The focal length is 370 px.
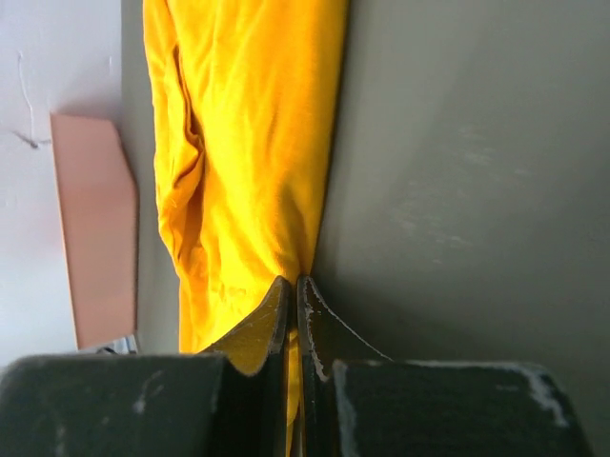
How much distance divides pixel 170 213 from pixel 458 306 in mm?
162

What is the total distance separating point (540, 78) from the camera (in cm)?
7.1

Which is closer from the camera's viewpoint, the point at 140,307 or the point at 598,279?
the point at 598,279

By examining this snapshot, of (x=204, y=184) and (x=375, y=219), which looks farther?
(x=204, y=184)

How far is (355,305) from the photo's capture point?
125 mm

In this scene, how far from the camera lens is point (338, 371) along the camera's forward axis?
34 millimetres

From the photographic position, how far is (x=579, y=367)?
0.231 feet

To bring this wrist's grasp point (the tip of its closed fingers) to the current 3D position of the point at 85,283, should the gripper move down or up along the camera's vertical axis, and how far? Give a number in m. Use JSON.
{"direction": "down", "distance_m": 0.048}

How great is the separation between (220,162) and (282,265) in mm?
53

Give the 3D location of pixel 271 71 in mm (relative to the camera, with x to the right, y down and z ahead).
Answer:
(-11, -54, 127)

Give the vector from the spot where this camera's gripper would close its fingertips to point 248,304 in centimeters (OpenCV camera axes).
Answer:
(-2.1, 1.1, 1.3)

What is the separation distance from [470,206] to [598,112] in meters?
0.029

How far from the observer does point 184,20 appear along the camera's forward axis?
0.179m

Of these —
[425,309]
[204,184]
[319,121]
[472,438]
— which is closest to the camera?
[472,438]

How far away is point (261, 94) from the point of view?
0.427 ft

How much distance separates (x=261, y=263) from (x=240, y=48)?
81 millimetres

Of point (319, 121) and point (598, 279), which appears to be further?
point (319, 121)

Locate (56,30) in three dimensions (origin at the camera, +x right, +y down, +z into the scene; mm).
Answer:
(-328, -265, 488)

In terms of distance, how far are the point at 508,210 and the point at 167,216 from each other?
17.4 centimetres

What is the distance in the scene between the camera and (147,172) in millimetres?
401

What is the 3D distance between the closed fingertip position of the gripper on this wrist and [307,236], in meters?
0.021

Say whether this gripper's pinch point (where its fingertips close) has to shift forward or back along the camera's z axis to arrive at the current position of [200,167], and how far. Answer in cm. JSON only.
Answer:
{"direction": "forward", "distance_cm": 4.6}

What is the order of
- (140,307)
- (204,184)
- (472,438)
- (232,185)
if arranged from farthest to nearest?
(140,307), (204,184), (232,185), (472,438)

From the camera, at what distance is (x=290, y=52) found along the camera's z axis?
12.2 cm

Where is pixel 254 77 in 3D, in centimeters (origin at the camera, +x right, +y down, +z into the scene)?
(-1.8, -5.4, 13.1)

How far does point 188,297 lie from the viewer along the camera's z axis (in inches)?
9.10

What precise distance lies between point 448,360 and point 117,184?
1.473 ft
